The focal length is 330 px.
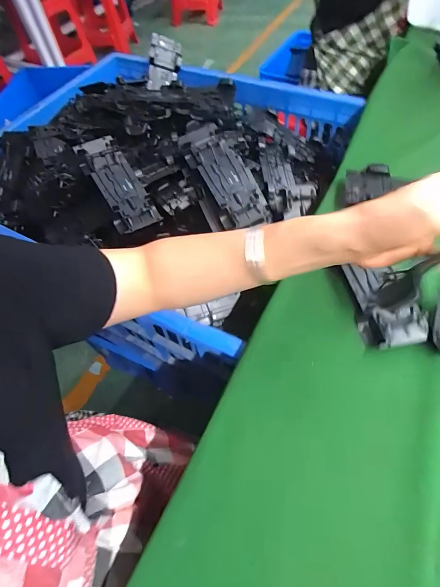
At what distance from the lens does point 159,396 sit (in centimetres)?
114.3

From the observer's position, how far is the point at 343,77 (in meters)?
0.939

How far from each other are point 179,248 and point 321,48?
922 millimetres

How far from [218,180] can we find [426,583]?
1.818 feet

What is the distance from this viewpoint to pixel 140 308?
0.362m

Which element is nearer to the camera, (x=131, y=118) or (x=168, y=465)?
(x=168, y=465)

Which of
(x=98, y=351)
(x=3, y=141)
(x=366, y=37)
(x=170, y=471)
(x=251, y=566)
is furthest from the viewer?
(x=98, y=351)

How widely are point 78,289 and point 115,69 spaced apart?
94.4cm

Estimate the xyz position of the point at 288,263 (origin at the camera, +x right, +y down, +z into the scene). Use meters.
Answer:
(0.063, -0.028, 0.302)

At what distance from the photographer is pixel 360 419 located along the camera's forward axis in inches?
13.78

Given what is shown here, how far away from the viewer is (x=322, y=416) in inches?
14.31

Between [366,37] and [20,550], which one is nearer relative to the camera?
[20,550]

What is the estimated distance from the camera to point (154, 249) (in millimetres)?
347

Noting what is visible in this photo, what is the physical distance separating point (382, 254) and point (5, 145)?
0.814 metres

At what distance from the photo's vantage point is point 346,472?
34.1cm

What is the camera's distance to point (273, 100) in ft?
2.560

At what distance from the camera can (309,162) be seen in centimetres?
76.7

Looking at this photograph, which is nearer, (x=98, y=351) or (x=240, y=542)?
(x=240, y=542)

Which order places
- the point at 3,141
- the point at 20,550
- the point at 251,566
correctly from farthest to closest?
the point at 3,141 → the point at 251,566 → the point at 20,550

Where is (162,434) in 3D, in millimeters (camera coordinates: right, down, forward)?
(-87, 213, 498)

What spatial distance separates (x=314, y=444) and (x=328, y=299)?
0.546 feet

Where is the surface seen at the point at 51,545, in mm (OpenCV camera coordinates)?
(-115, 170, 223)

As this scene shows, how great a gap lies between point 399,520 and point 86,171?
0.656 m
